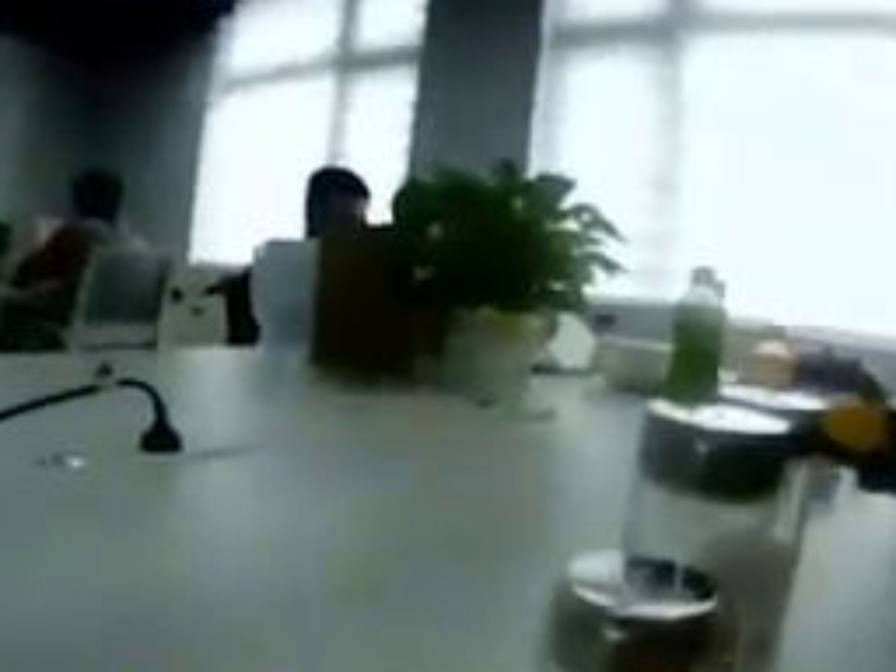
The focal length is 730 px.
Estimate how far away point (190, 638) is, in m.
0.28
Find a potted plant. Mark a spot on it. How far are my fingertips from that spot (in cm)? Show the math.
Where the fingertips would meet: pixel (442, 654), depth: about 12.4 cm
Potted plant: pixel (502, 257), depth: about 109.9 cm
Ahead = object depth - fingertip depth = 109.9 - 12.4 = 97.5 cm
Right of the fingertips: about 7.2 cm
Down from the fingertips: about -22.4 cm
Distance = sqrt(ahead^2 + right^2 + down^2) = sqrt(97.5^2 + 7.2^2 + (-22.4)^2) = 100.3 cm
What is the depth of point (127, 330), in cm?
241.1
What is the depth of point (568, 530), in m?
0.50
